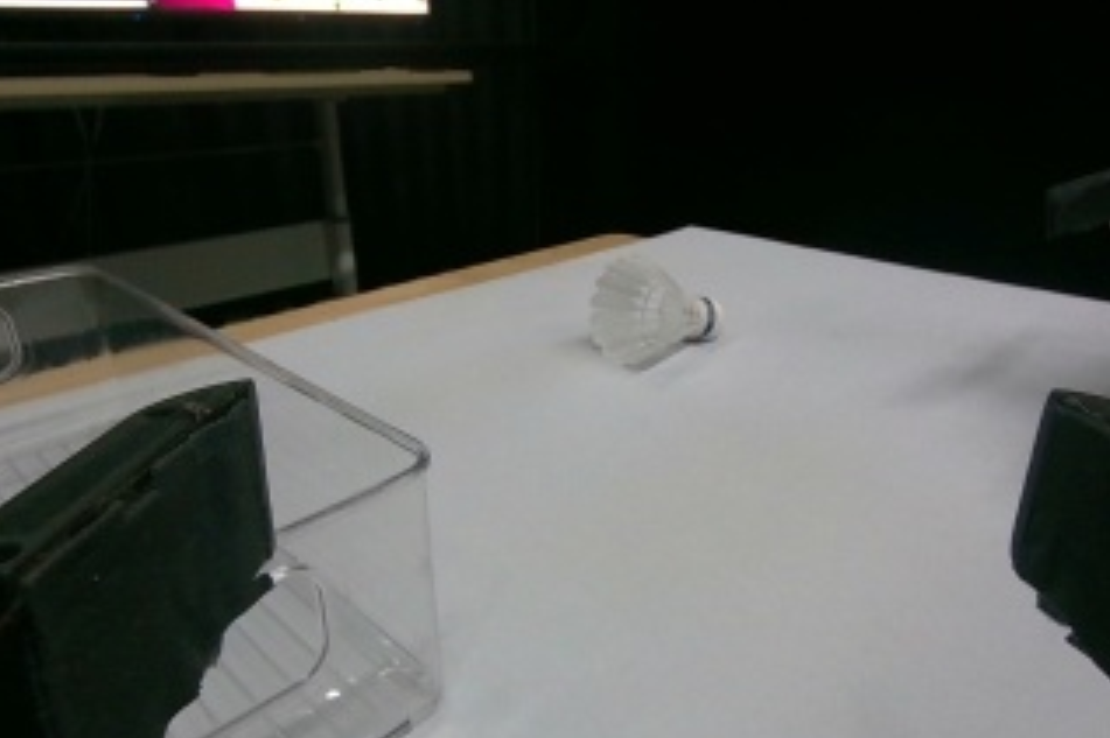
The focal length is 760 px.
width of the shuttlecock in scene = 0.06 m
